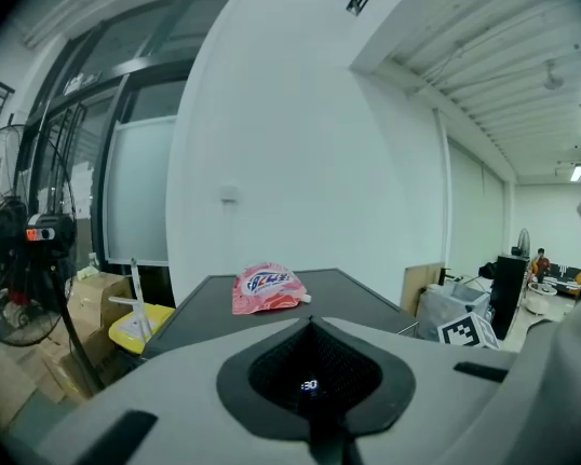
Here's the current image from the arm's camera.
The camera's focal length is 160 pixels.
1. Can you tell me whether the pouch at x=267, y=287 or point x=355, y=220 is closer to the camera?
The pouch at x=267, y=287
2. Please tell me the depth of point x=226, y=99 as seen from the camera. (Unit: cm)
Around 84.4 cm
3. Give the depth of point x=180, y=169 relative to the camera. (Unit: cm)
Around 83.1 cm
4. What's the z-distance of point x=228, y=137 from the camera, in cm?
Around 87.3 cm
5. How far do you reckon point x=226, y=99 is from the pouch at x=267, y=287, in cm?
Around 112.7 cm
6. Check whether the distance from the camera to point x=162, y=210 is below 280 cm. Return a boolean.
True
